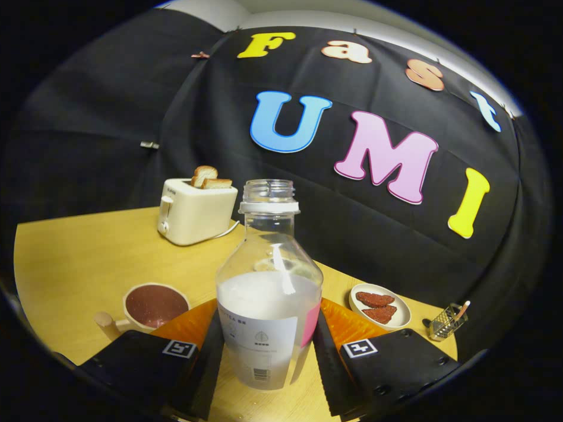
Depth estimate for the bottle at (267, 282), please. Its depth is about 8.7 centimetres.
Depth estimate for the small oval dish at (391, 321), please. Its depth is about 32.9 centimetres.
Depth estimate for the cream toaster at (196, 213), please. Its depth is about 42.9 centimetres.
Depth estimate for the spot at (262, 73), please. Its depth is about 68.3 centimetres.
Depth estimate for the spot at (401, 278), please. Its depth is about 58.5 centimetres.
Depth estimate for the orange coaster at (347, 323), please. Its depth is about 9.2 centimetres.
